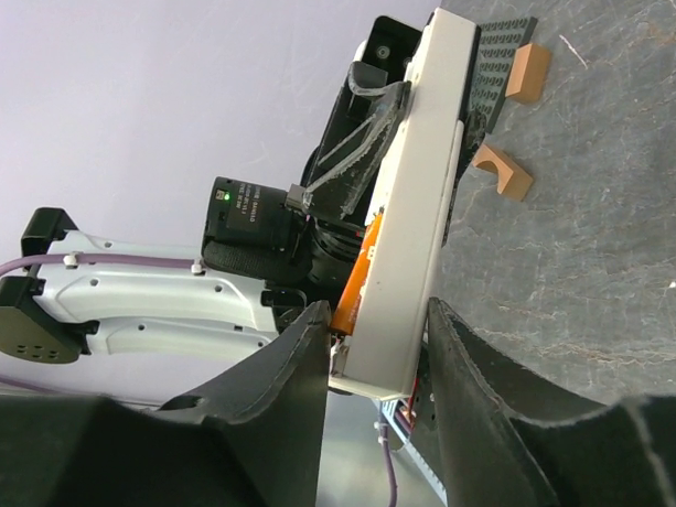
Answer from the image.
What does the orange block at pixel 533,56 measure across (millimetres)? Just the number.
35
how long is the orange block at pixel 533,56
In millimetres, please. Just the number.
57
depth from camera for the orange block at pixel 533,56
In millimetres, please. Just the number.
462
